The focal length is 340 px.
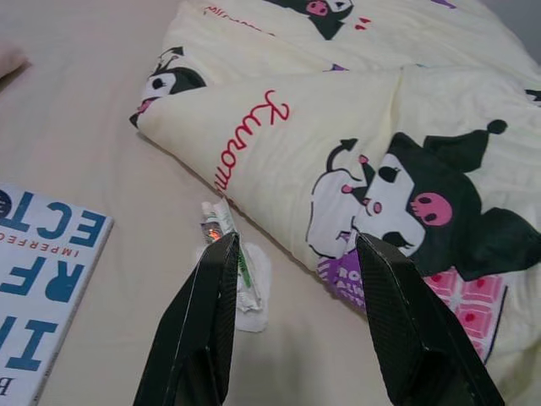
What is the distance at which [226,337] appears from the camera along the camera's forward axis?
0.271 feet

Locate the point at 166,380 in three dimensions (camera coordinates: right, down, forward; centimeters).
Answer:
(-2.0, 3.3, 6.2)

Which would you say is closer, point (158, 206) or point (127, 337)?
point (127, 337)

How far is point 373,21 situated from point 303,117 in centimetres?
39.4

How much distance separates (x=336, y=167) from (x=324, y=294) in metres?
0.140

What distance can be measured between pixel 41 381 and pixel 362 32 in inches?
26.92

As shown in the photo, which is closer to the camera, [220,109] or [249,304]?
[249,304]

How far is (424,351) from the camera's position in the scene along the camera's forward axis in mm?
68

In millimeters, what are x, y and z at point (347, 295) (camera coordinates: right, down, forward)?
(74, 96, 347)

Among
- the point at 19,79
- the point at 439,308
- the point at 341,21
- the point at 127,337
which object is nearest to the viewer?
the point at 439,308

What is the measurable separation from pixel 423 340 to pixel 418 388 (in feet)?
0.044

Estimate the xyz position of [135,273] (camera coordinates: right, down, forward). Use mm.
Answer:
(-153, 80, 374)

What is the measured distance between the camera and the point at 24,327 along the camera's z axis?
318 millimetres

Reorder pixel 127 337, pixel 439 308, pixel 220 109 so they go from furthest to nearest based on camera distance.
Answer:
1. pixel 220 109
2. pixel 127 337
3. pixel 439 308

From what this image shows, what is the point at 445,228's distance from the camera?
319mm

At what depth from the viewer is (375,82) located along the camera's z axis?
0.430 m

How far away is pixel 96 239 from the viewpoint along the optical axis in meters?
0.384

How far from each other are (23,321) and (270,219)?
0.846 feet

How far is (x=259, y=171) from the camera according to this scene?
38.2 centimetres

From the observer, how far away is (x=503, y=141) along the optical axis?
0.363 metres

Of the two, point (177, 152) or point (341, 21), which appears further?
point (341, 21)

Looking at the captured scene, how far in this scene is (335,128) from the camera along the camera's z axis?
383mm

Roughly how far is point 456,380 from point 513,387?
0.973ft
